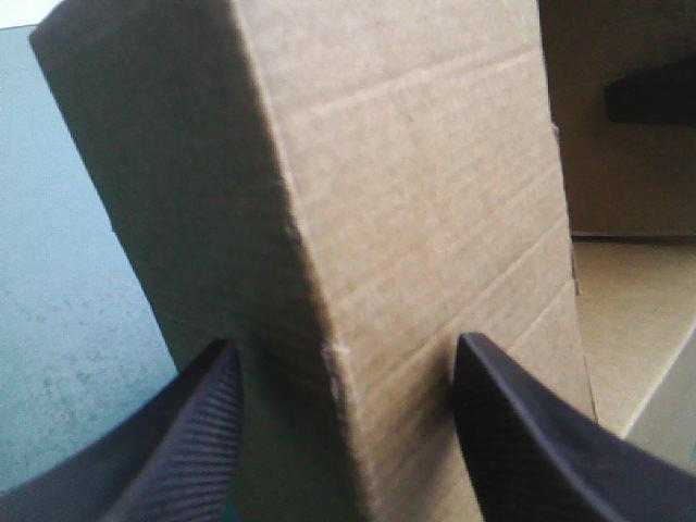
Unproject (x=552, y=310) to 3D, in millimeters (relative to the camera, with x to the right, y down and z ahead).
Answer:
(64, 24, 167)

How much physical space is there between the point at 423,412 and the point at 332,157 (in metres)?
0.061

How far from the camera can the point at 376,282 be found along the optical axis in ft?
0.345

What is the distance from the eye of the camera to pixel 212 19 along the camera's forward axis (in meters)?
0.083

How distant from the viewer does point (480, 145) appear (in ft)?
0.434

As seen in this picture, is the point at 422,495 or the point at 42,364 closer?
the point at 422,495

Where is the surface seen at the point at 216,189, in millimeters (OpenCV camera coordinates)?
(-25, -9, 105)

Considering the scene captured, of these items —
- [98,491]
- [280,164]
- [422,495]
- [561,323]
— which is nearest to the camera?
[98,491]

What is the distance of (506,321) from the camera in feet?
0.473

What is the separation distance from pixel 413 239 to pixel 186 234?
5.3cm

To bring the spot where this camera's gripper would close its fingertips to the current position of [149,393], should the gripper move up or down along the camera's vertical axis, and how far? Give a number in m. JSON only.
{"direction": "down", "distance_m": 0.076}

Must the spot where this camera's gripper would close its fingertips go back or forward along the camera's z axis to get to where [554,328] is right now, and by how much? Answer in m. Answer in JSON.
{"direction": "forward", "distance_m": 0.047}

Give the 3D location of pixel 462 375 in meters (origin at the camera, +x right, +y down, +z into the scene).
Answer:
(0.024, 0.029, 0.110)

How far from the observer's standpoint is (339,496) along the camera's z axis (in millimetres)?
118

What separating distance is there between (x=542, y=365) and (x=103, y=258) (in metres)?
0.336

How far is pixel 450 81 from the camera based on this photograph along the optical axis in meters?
0.122

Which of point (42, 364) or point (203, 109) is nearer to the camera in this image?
point (203, 109)

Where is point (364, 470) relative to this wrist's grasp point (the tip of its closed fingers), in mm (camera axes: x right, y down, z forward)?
(2, 15, -14)

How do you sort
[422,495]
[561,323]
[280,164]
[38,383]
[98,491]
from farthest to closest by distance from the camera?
[38,383], [561,323], [422,495], [280,164], [98,491]

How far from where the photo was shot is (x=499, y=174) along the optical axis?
14.0 cm

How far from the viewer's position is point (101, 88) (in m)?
0.127

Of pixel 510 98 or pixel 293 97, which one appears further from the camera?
pixel 510 98

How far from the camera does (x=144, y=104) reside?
0.372ft

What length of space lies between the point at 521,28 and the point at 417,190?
0.214 ft

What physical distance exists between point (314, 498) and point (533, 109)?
119 mm

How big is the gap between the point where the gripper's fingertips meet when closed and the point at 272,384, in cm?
1.8
